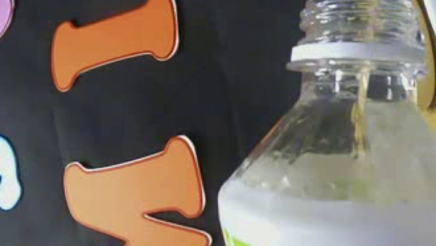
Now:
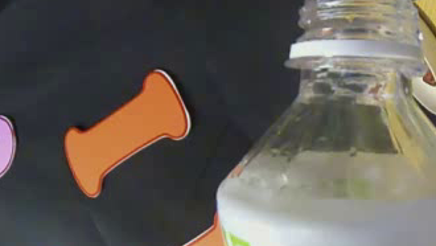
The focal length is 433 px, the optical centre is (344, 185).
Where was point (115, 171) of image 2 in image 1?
[91, 72]
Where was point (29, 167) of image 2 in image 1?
[14, 47]
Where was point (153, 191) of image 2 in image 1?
[120, 101]
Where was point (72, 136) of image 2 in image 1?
[63, 29]
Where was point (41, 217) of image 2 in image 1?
[7, 98]
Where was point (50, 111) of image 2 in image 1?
[53, 1]
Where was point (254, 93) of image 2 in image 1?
[245, 43]
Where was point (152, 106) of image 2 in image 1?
[147, 22]
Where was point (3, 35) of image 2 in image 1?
out of view
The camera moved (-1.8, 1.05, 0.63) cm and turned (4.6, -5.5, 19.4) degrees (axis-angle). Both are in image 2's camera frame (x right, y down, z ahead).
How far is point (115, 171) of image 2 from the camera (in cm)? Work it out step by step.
In image 1: (91, 72)
Lens distortion: too large to triangulate
Estimated depth: about 75.6 cm
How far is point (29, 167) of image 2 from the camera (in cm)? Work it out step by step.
In image 1: (14, 47)
Lens distortion: too large to triangulate
Estimated depth: about 79.5 cm
